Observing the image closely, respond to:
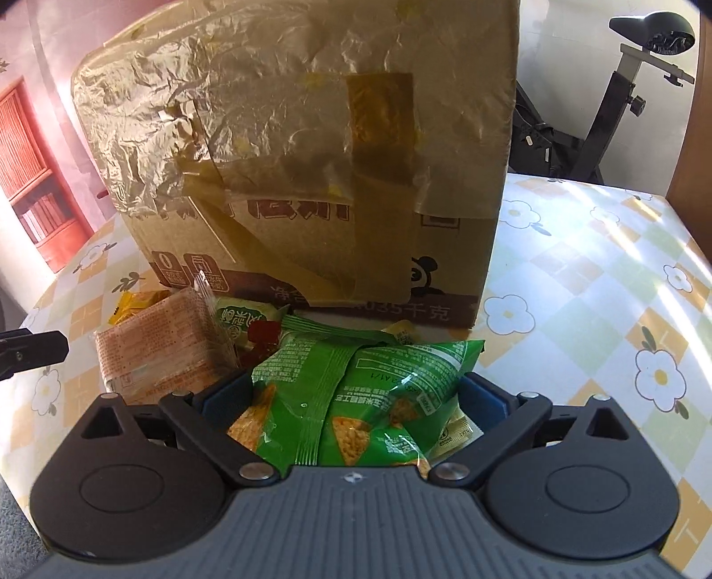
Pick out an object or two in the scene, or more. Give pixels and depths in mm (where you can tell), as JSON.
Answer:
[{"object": "exercise bike", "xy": [623, 89]}, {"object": "orange cracker pack", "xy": [160, 348], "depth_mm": 181}, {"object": "box", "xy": [311, 156], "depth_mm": 149}, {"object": "green chip bag", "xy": [356, 392], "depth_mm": 115}]

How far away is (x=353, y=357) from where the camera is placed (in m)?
0.129

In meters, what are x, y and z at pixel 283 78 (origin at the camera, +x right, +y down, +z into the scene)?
(-0.031, -0.095, 0.121)

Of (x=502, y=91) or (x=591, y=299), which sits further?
(x=591, y=299)

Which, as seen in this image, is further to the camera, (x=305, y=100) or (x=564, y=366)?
(x=564, y=366)

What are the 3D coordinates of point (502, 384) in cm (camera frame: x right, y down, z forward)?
(9.1, 5.5, 18.6)

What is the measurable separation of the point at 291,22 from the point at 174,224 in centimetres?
16.9

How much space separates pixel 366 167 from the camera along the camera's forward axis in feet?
0.483

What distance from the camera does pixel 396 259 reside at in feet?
0.616

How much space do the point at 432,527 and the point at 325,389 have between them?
7.9 cm

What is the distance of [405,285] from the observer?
0.661 ft

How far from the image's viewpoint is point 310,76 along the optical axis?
11.8cm

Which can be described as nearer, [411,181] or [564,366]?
[411,181]

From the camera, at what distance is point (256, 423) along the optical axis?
0.377ft

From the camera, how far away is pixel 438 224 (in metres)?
0.164

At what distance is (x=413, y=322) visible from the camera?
22.6 centimetres

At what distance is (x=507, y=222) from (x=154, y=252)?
331mm

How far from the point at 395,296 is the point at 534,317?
0.348 ft
